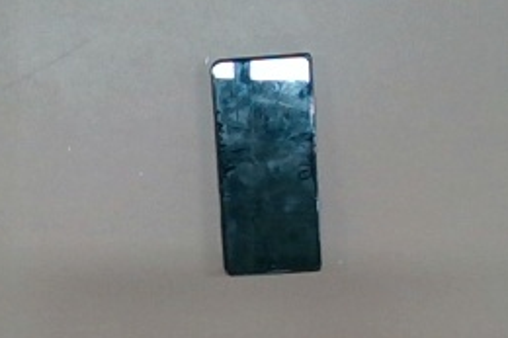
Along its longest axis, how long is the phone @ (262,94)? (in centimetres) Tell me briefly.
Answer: around 15.6 cm
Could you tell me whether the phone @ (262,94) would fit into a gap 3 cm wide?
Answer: no
